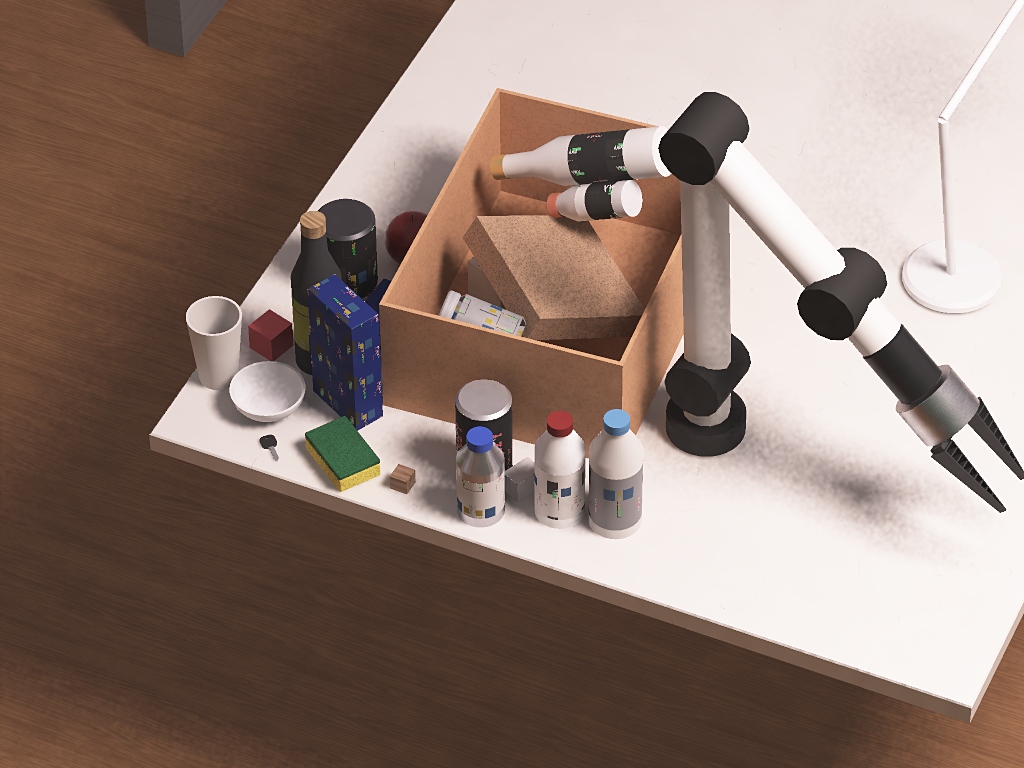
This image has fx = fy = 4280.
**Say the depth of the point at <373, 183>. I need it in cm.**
Roughly 538 centimetres.

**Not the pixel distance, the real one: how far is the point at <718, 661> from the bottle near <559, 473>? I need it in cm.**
Roughly 79 centimetres.

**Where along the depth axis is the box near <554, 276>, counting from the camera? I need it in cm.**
Roughly 509 centimetres.

